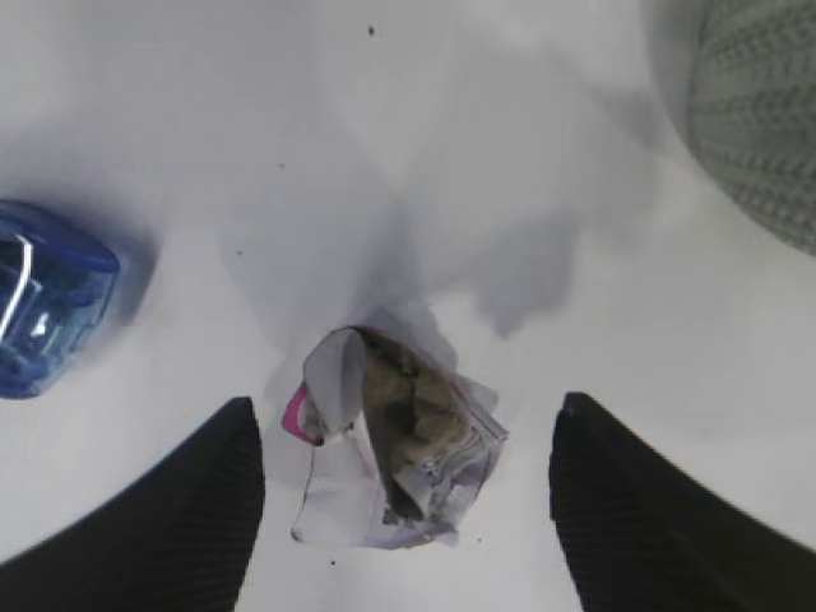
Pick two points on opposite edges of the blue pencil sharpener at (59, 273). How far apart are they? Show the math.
Real size ≈ 3.4 cm
Edges: (59, 217), (59, 375)
Size in the image = 375 − 217 = 158 px
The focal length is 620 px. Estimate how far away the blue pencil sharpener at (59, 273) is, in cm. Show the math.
Distance = focal length × real size ÷ size in the image = 620 × 3.4 ÷ 158 = 13.3 cm
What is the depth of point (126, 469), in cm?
15.2
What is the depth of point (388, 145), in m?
0.146
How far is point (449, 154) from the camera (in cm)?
14.8
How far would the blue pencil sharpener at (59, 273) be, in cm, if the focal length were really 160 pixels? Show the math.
Distance = focal length × real size ÷ size in the image = 160 × 3.4 ÷ 158 = 3.4 cm
